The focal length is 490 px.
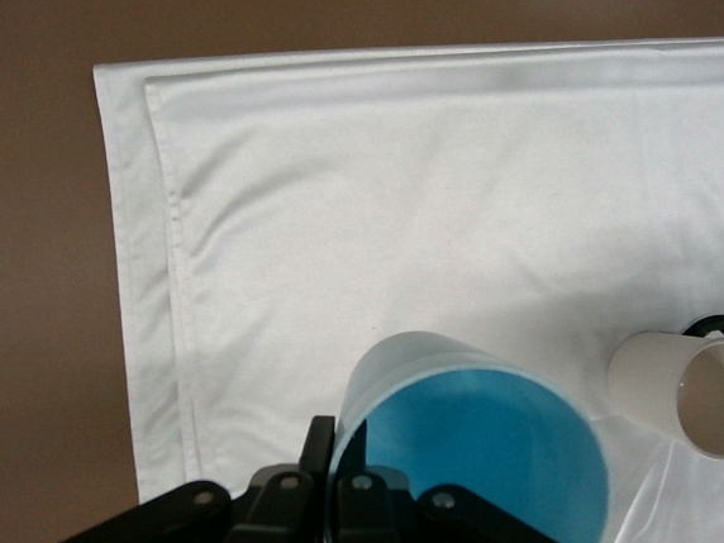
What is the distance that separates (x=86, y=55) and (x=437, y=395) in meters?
0.407

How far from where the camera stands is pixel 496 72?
44.2 centimetres

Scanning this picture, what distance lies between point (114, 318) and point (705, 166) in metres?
0.559

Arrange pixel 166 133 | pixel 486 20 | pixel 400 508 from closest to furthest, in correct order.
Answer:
1. pixel 400 508
2. pixel 166 133
3. pixel 486 20

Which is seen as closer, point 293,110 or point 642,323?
point 293,110

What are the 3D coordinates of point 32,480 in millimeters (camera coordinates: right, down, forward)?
(-276, 175, 410)

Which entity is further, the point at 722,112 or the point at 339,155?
the point at 722,112

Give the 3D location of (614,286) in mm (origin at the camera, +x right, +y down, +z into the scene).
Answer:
(237, 14, 455)

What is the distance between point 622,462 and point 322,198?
37.4cm

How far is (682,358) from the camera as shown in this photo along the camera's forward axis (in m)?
0.367

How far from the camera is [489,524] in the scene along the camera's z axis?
10.1cm

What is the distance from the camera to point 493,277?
17.49 inches

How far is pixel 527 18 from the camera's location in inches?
17.58

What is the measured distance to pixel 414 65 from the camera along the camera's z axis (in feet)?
1.426

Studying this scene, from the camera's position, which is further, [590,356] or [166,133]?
[590,356]

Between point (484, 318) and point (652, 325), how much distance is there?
0.166 meters

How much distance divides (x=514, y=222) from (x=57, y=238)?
396 millimetres

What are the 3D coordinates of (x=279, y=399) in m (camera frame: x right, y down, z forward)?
(-0.072, 0.111, 0.427)

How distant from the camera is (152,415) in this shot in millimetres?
417

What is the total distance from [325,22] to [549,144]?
230 millimetres

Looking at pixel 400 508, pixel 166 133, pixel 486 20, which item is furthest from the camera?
pixel 486 20

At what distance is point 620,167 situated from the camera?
45.5 centimetres

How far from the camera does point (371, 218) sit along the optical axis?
43.4 cm
